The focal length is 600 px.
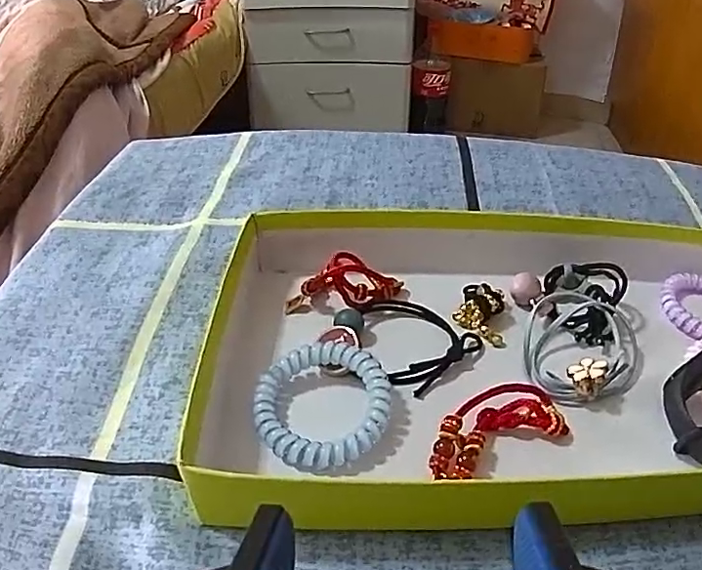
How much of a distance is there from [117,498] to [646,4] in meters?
1.64

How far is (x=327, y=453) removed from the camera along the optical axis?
207 millimetres

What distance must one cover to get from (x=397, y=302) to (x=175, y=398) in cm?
10.7

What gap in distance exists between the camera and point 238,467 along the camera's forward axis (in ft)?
0.67

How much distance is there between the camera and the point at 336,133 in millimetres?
429

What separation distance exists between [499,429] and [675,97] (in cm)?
127.2

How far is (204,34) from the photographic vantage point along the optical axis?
1180mm

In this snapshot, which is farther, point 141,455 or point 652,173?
point 652,173

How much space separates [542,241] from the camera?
0.29 meters

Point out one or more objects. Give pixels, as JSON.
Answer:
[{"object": "light-blue coil hair tie", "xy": [323, 407]}, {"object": "lilac coil tie", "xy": [701, 305]}, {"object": "shallow lime-green tray", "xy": [509, 501]}]

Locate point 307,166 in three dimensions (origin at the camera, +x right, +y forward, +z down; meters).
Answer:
(-0.029, 0.391, -0.078)

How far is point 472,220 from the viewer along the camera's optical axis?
0.937ft

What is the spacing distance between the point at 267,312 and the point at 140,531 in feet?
0.39

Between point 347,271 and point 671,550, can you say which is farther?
point 347,271

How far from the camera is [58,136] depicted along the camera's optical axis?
649 millimetres

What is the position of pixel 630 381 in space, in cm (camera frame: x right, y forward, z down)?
(12.0, 23.6, 3.9)

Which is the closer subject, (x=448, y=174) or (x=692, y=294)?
(x=692, y=294)

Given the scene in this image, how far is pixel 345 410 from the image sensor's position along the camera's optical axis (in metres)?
0.23
